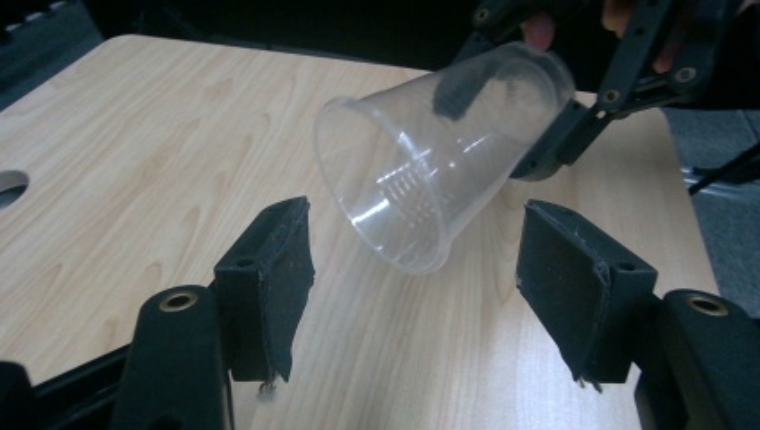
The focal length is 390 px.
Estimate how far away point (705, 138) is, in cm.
130.1
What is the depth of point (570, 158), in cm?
16.1
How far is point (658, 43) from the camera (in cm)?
14.1
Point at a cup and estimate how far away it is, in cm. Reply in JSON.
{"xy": [423, 144], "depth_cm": 11.3}
